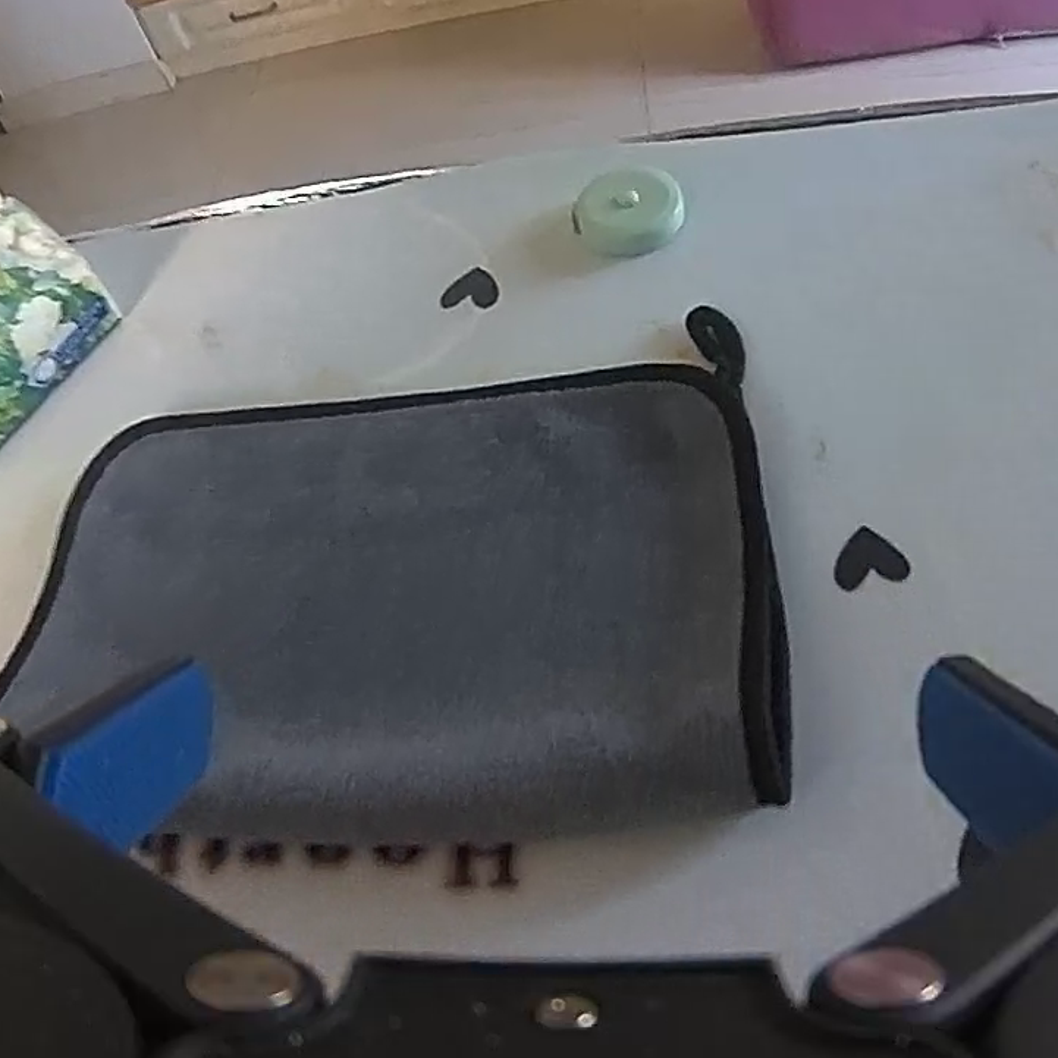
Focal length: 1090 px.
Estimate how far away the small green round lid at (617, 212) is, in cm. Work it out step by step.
Physical size ≈ 5.1 cm
Opposite edges: (573, 212), (684, 212)
Size in the image = 684 - 573 = 111 px
Distance = focal length * physical size / size in the image = 1090 * 5.1 / 111 = 50.1 cm
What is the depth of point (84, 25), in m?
2.036
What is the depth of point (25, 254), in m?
0.482
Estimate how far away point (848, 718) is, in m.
0.336
